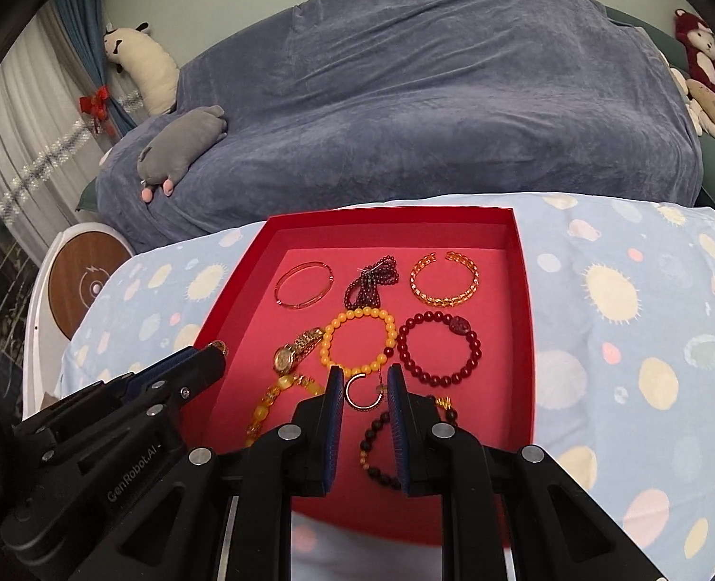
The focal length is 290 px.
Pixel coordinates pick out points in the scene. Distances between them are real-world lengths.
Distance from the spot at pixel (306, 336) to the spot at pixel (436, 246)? It's about 5.7 in.
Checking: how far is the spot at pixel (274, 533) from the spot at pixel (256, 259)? Approximately 10.6 in.
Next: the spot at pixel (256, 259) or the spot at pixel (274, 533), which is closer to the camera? The closer one is the spot at pixel (274, 533).
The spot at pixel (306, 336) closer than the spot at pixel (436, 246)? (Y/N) Y
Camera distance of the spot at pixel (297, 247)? That's 12.8 in.
